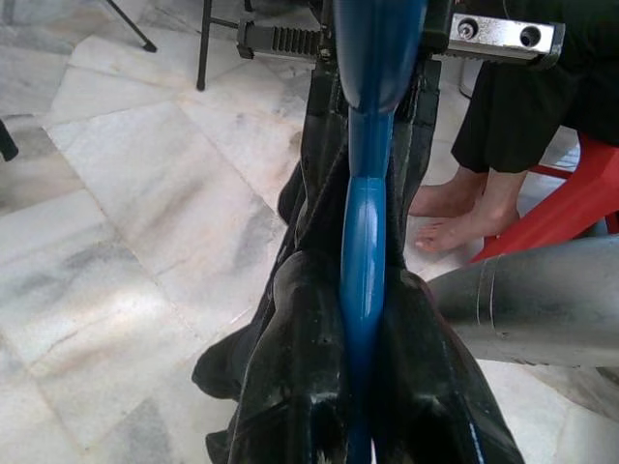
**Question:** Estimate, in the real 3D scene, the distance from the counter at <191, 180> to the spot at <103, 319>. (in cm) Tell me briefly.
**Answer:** I can't spot any counter.

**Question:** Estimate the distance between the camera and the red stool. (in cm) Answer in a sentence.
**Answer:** The estimated depth of the red stool from the camera is 71.9cm.

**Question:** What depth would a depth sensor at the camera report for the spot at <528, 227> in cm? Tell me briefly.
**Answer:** The spot at <528, 227> appears at a camera distance of 78.9cm.

